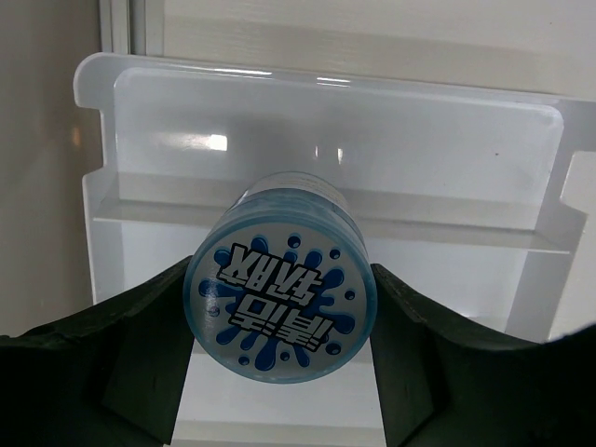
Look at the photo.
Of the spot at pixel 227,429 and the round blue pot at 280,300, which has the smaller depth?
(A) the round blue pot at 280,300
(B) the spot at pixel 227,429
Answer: A
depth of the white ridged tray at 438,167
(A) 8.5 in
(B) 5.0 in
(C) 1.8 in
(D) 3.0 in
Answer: A
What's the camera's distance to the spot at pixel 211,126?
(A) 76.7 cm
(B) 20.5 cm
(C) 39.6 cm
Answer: B
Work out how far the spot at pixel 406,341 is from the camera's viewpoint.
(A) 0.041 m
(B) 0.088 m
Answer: B
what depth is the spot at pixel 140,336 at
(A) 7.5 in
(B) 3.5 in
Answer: B
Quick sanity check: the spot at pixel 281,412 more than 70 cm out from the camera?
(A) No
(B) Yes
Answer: A
